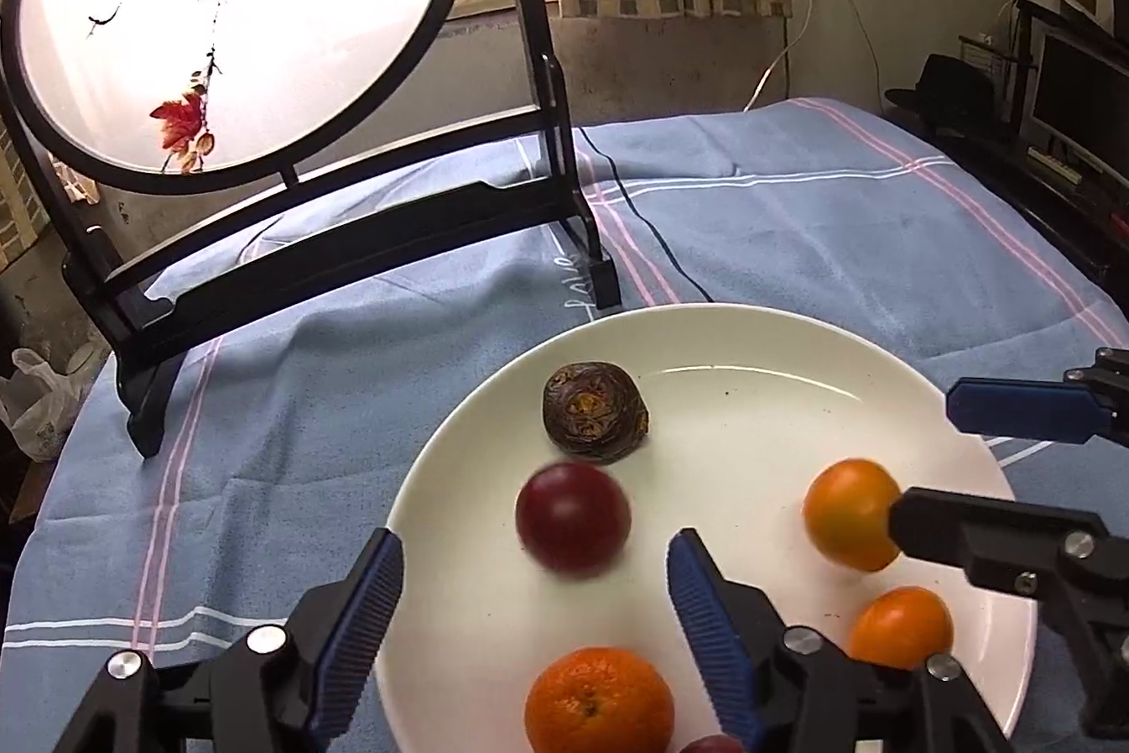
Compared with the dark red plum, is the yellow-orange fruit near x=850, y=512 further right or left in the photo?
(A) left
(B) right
B
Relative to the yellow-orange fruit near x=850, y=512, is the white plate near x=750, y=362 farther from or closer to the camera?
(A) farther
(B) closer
A
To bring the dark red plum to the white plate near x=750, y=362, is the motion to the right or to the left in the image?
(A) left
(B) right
B
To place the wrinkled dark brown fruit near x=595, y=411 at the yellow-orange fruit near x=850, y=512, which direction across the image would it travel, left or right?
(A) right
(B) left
A
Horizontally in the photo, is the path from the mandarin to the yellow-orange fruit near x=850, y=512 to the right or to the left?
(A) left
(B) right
B
